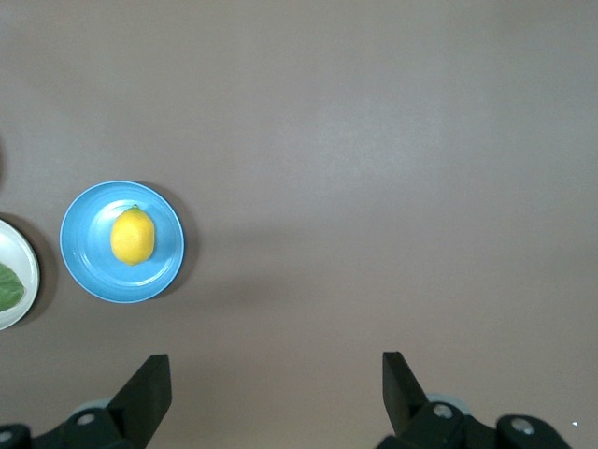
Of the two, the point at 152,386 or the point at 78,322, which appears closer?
the point at 152,386

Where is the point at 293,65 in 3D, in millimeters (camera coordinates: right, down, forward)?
(-12, -253, 570)

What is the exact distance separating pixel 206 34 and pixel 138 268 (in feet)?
1.28

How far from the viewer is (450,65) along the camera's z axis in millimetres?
570

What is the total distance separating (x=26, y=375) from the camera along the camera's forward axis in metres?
0.62

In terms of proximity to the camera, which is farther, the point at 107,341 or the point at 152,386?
the point at 107,341

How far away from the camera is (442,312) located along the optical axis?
613mm

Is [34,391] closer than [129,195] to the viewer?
No

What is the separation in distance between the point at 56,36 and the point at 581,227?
35.65 inches

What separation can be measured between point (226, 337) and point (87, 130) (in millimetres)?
409

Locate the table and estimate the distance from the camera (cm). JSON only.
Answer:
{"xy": [277, 387], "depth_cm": 62.7}

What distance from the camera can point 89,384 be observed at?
62.6 cm

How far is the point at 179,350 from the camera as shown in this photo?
619 millimetres

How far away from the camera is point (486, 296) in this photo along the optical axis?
610mm

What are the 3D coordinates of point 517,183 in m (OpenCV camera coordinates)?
(0.355, -0.069, 0.589)

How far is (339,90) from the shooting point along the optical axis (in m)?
0.57

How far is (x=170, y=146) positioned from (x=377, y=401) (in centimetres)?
55.7

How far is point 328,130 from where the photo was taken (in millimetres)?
580
